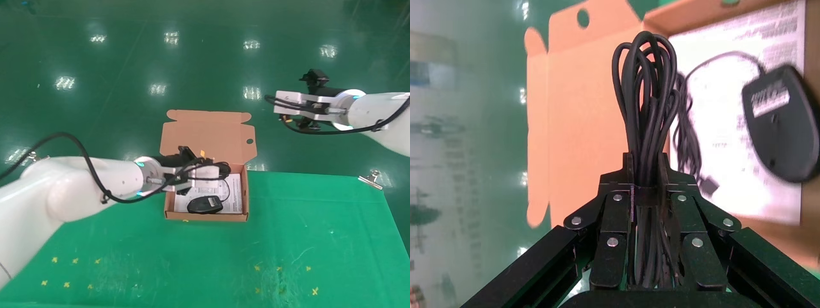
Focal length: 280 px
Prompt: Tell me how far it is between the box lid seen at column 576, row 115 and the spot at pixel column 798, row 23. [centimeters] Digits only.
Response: 28.3

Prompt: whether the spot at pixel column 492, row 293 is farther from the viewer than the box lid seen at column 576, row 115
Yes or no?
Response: no

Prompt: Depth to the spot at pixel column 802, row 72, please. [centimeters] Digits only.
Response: 22.8

